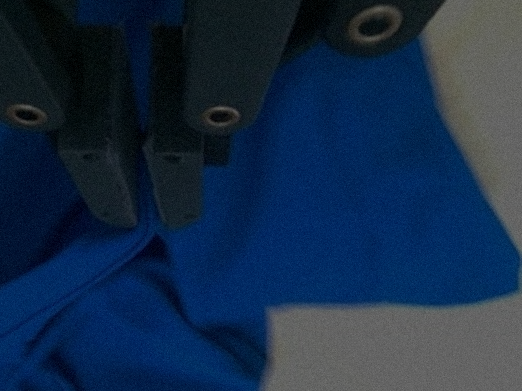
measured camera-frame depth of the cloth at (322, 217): 18.4 cm
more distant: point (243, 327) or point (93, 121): point (243, 327)
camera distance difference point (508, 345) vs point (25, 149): 11.5 cm
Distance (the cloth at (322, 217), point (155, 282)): 7.1 cm
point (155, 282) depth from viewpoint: 18.4 cm
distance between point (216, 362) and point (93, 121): 15.4 cm
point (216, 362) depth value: 20.2 cm
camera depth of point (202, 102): 6.9 cm
